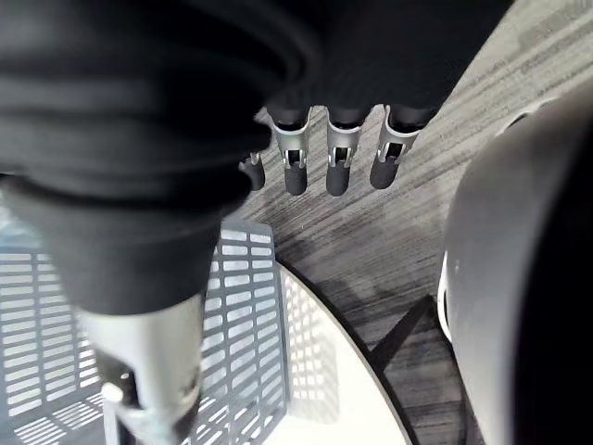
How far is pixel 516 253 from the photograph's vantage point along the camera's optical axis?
0.098 m

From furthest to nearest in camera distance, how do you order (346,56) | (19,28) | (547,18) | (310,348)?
(547,18), (310,348), (346,56), (19,28)

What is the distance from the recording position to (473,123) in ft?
1.811

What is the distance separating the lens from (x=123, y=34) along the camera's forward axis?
3.7 cm

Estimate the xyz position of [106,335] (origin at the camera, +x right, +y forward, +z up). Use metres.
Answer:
(-0.047, 0.071, -0.026)

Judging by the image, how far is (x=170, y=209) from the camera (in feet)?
0.179

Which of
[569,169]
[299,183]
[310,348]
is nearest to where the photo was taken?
[569,169]

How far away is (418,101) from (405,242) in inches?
22.70

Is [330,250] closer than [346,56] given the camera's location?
No

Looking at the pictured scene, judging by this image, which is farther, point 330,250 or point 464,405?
point 330,250

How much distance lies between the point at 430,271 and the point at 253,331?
16.99 inches

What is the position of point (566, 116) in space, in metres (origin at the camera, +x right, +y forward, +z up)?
(0.094, 0.093, 0.040)

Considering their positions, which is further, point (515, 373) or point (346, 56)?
point (515, 373)

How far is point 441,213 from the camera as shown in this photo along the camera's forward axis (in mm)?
578

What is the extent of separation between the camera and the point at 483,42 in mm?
67

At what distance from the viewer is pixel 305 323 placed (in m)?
0.347

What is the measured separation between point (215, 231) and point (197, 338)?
4.5 centimetres

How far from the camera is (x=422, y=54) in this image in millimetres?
63

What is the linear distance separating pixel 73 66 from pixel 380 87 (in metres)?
0.067

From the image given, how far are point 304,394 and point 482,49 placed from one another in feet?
2.299

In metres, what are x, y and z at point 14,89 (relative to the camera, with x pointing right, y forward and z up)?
(-0.040, 0.039, 0.021)

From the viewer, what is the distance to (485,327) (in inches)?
4.17

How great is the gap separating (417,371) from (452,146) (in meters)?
0.472
